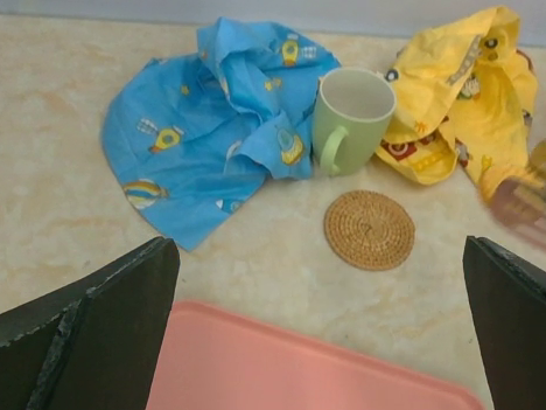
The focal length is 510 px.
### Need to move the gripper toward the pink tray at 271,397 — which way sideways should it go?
Left.

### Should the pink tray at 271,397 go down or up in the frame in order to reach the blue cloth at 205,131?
Up.

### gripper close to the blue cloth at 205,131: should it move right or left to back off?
Right.

